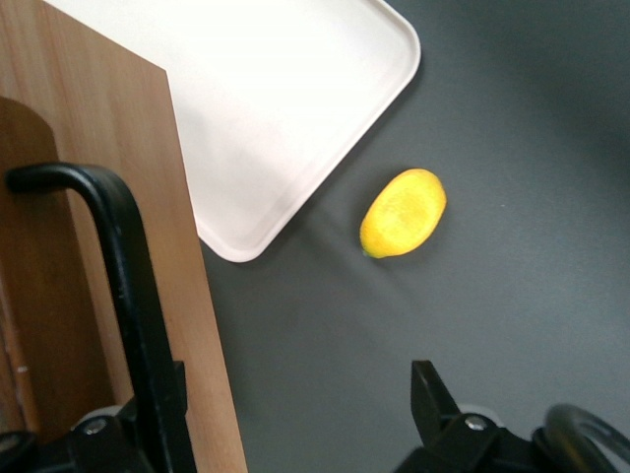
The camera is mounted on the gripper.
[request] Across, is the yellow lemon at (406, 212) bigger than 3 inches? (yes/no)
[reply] No.
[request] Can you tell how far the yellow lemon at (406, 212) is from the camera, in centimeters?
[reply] 30.9
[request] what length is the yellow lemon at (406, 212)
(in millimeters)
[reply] 87
